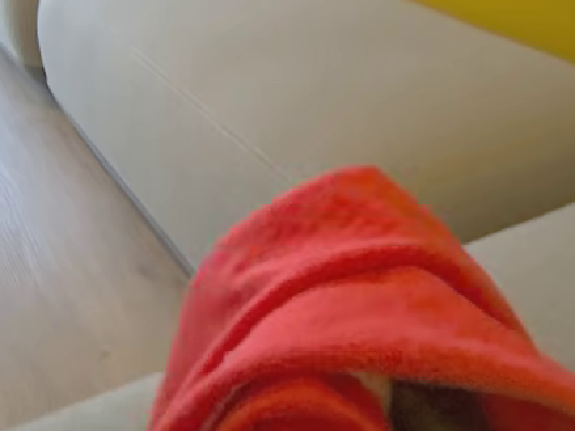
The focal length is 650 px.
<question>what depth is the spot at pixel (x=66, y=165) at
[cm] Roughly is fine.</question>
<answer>134 cm</answer>
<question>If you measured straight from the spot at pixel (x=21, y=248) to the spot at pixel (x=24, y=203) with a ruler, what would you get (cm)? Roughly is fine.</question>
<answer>14 cm</answer>
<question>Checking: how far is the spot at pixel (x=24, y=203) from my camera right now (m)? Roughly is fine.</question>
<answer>1.23 m</answer>
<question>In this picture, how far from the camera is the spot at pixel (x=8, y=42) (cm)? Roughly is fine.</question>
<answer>147 cm</answer>
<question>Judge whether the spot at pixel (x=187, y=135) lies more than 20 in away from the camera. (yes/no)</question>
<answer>Yes</answer>
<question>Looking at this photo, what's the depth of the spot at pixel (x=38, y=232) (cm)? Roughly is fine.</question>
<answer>115 cm</answer>
